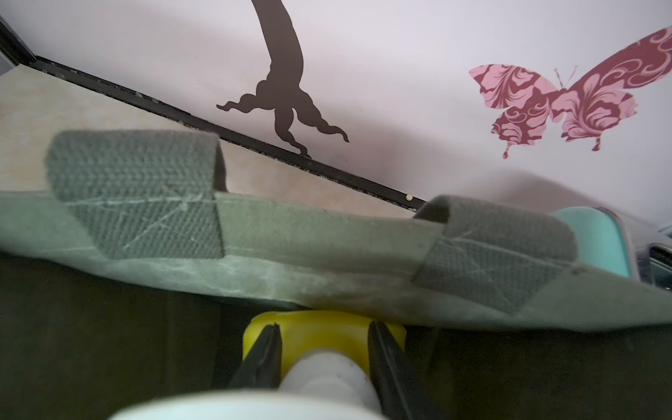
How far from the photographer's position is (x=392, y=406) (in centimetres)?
6.6

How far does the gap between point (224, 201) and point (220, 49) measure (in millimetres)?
386

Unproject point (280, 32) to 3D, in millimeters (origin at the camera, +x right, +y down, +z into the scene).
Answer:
(-73, -218, 306)

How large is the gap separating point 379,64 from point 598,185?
345mm

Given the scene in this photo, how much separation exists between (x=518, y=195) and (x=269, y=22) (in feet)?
1.453

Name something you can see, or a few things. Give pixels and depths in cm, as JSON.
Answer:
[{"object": "handle straps", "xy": [136, 168], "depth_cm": 6.1}]

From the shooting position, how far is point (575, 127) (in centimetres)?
30.0

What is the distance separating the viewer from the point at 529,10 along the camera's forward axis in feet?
0.747

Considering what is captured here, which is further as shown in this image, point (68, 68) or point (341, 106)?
point (68, 68)

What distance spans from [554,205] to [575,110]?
0.165 m

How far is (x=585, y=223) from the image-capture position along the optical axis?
0.782ft

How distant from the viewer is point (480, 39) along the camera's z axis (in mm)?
256

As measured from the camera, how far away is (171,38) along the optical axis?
0.354m

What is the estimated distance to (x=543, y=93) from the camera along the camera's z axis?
0.919ft

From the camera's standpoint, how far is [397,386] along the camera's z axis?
67 millimetres

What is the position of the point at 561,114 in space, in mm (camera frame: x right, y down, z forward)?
(266, -106, 293)

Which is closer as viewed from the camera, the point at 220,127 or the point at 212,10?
the point at 212,10
